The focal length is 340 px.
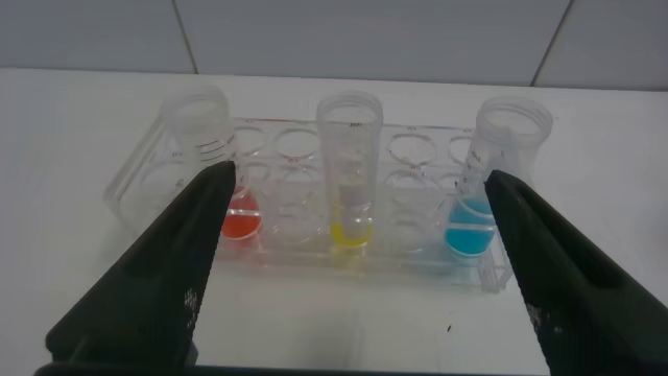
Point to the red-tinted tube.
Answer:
(209, 157)

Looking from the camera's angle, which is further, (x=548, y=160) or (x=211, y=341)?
(x=548, y=160)

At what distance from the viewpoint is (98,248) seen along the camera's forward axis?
9.63 inches

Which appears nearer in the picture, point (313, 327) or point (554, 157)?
point (313, 327)

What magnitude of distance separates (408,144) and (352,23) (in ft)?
0.532

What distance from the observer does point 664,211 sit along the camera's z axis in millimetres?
270

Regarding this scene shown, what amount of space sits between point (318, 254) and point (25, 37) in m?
0.439

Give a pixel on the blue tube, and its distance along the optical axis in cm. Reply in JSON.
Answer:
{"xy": [471, 225], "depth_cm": 19.4}

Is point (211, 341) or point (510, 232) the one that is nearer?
point (510, 232)

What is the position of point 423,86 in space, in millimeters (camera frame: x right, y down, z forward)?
(106, -123, 393)

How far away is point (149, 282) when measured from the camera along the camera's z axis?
0.239 feet

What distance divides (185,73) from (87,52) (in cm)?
11.5

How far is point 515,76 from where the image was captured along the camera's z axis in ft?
1.253

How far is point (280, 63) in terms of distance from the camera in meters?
0.396

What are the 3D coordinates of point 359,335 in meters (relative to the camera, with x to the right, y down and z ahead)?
(0.017, 0.087, 0.204)

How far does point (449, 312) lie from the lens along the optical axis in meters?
0.214

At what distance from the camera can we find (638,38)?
0.340 m

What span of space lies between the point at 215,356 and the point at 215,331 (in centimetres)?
1.5

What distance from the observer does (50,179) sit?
0.289 meters

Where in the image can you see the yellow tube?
(350,171)
